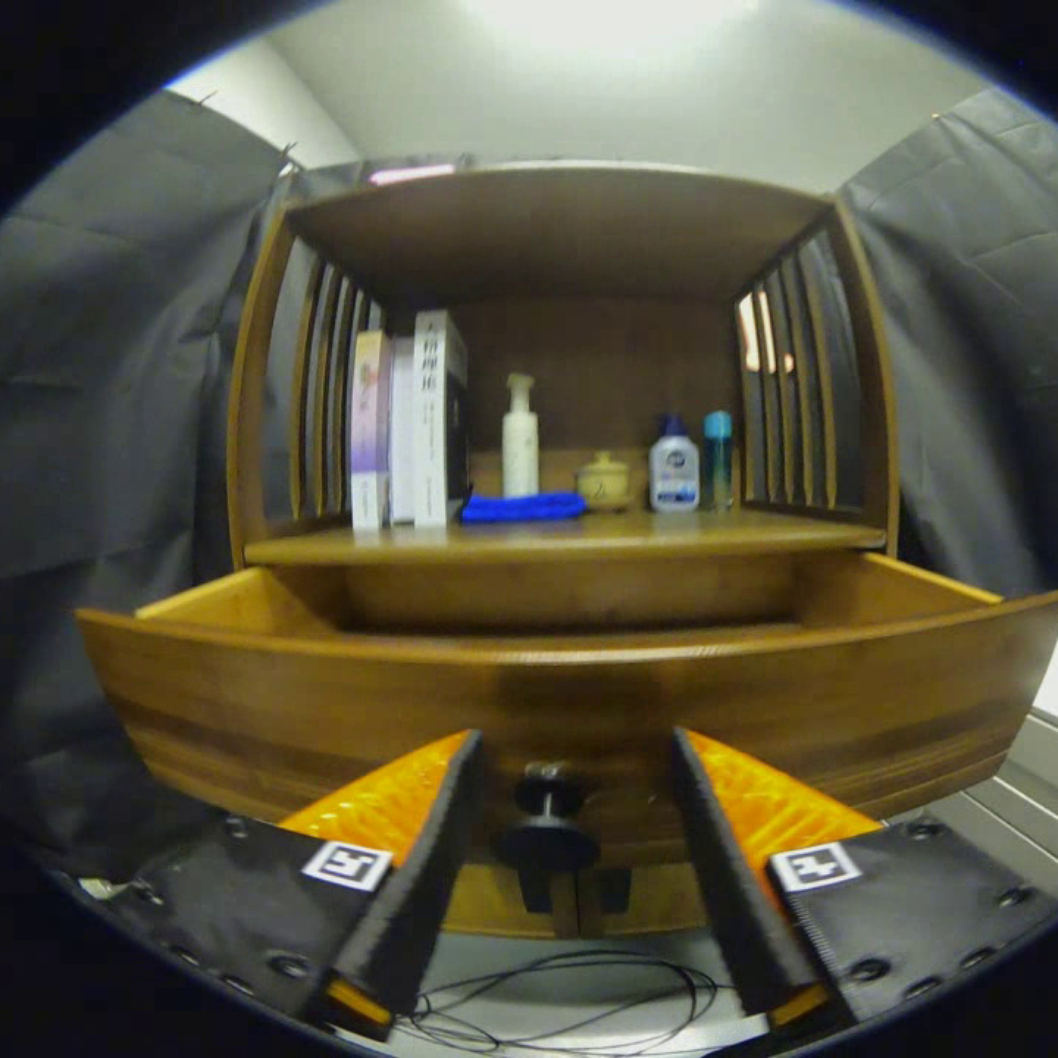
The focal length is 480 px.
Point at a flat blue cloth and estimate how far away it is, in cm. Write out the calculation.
Location: (522, 509)
Edge pixels: (460, 511), (586, 506)
Apparent size = √((586 - 460)² + (511 - 506)²) = 126 px
Real size ≈ 13.7 cm
Depth = focal length × real size / apparent size = 480 × 13.7 / 126 = 52.2 cm
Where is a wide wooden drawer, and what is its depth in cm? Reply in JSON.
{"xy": [579, 706], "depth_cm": 16.3}
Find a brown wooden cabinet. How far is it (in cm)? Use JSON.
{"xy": [565, 234], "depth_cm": 42.4}
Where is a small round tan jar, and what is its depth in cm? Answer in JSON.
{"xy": [604, 481], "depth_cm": 58.0}
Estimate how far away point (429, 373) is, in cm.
46.9
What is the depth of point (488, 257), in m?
0.473
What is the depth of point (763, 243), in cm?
41.8
